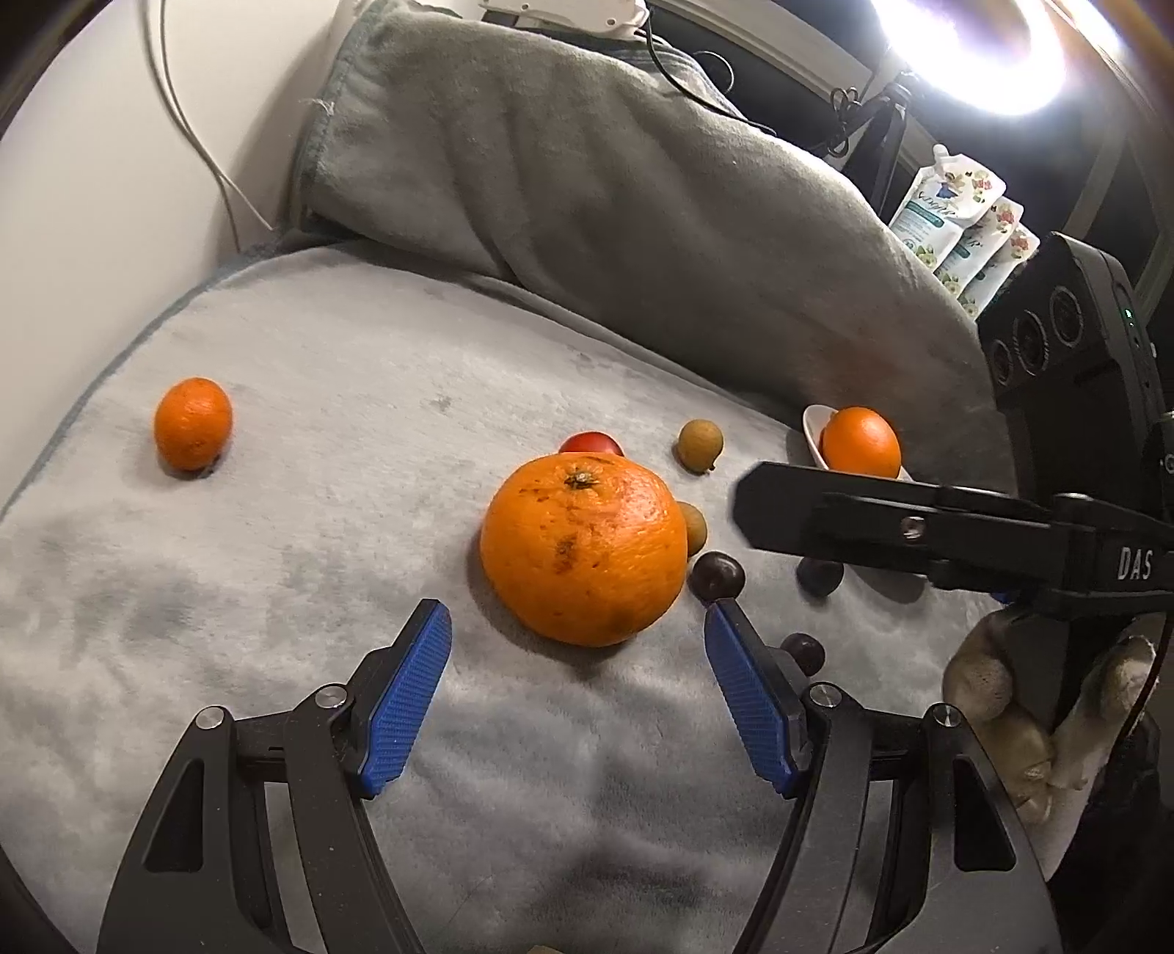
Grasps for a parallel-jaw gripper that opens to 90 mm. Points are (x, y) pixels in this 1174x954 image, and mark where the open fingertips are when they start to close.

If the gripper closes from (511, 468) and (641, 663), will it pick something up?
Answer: Yes

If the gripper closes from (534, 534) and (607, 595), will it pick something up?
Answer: No

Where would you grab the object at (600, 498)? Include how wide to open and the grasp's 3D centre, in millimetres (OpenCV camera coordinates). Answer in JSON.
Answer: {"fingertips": [[478, 484], [677, 632]], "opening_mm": 90, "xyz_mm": [-1, 25, 158]}

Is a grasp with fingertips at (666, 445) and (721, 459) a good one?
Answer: Yes

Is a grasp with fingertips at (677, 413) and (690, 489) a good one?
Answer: Yes

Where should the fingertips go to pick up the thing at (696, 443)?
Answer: [[662, 426], [726, 477]]

